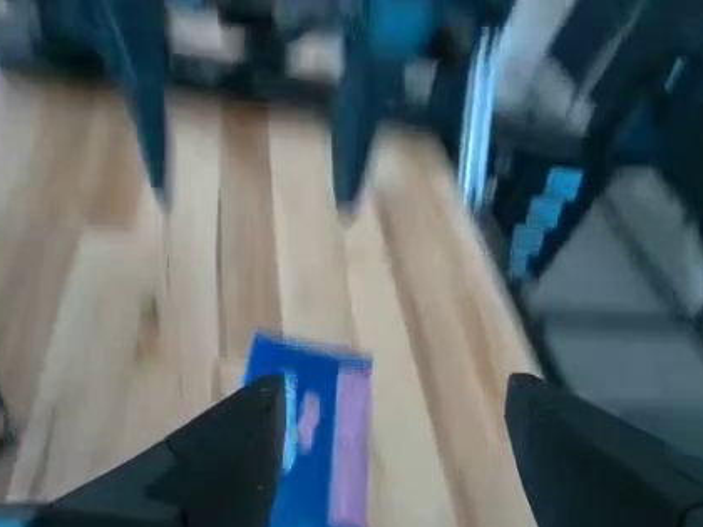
Question: fingertips to the box at <312, 439> under 10 centimetres? Reply YES or NO.
Answer: YES

